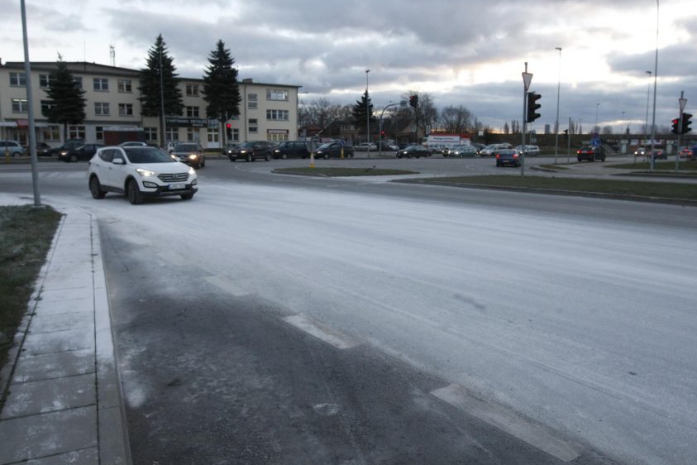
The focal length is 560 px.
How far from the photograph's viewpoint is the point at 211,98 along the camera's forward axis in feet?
255

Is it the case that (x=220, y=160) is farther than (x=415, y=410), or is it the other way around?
(x=220, y=160)

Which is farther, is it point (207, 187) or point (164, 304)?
point (207, 187)

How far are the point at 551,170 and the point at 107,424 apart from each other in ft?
124

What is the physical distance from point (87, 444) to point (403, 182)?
21241 millimetres

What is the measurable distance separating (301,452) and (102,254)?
648 centimetres

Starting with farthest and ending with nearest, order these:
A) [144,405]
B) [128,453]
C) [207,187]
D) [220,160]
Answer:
1. [220,160]
2. [207,187]
3. [144,405]
4. [128,453]

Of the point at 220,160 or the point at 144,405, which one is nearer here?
the point at 144,405

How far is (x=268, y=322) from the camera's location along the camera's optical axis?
530 cm

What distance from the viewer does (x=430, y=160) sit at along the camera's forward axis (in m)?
57.0

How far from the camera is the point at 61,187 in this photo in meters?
21.2

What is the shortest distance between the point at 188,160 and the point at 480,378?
109 feet

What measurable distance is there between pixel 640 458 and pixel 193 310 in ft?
13.7

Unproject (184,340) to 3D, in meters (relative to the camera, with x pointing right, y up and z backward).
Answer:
(-1.42, -0.94, -4.90)

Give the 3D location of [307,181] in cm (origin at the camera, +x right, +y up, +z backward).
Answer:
(-175, 220, -2430)

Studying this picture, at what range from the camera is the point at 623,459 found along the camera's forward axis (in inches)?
117

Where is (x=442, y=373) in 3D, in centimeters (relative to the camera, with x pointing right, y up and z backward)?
(69, -103, -408)

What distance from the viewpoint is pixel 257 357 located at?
4495mm

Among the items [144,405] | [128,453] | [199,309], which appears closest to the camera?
[128,453]

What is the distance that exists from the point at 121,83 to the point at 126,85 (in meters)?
0.69

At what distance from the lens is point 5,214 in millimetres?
11984

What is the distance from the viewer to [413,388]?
3.86 m

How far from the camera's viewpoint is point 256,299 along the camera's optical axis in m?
6.07
